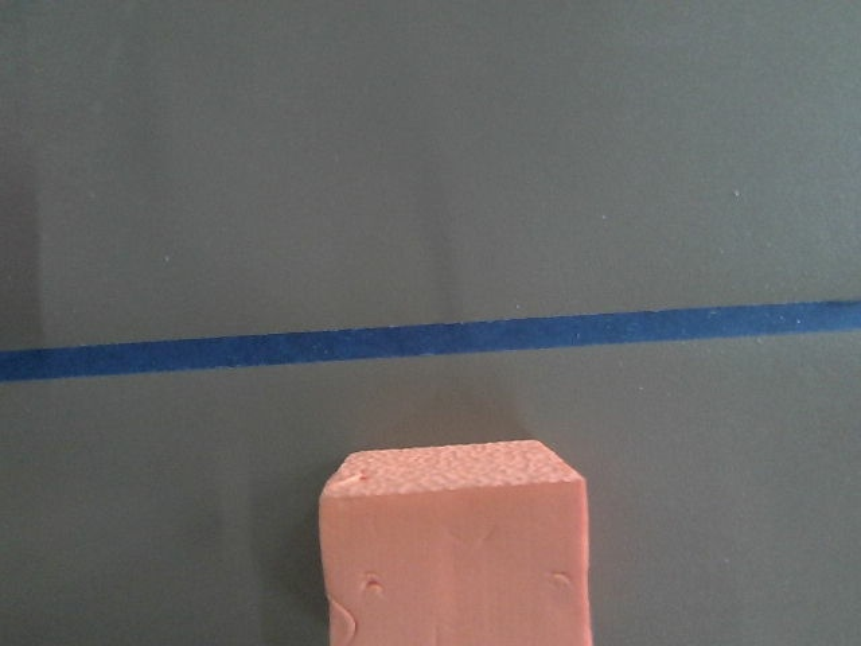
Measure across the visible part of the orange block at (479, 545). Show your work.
Physical size ≈ 5.8 cm
Edges: (321, 550), (588, 542)
Apparent size = √((588 - 321)² + (550 - 542)²) = 267 px
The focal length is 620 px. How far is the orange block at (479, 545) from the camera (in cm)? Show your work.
Distance from the camera = focal length × physical size / apparent size = 620 × 5.8 / 267 = 13.5 cm
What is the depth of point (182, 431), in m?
0.195
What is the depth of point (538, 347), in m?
0.195
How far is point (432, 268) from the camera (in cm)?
19.7
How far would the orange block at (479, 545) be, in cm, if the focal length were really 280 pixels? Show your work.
Distance from the camera = focal length × physical size / apparent size = 280 × 5.8 / 267 = 6.1 cm
